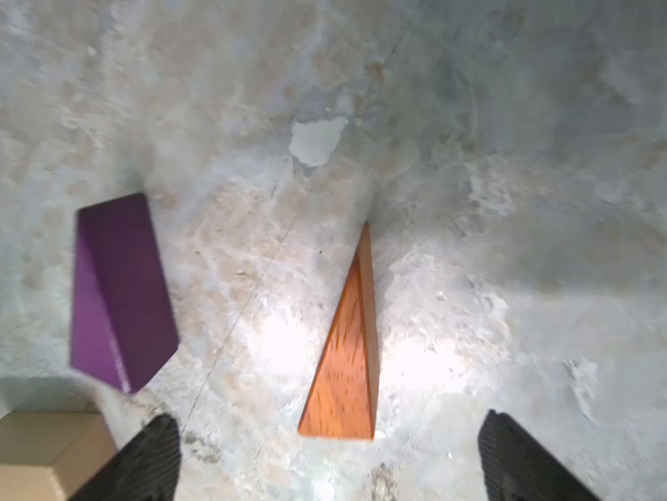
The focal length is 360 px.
[request] So is the beige block at (25,466) left of the fingers, or right of them? Reply in plain English.
[reply] It's left for the beige block at (25,466).
[request] Determine the vertical component, in the gripper camera image, of the beige block at (25,466)'s offset from the gripper's pointing line. (in inches) Reply in plain English.
[reply] Should be 1.9 in down.
[request] What forward distance along the gripper's pointing direction separates the fingertips from the beige block at (25,466)? (in inches) Reply in plain English.
[reply] 1.2 in ahead.
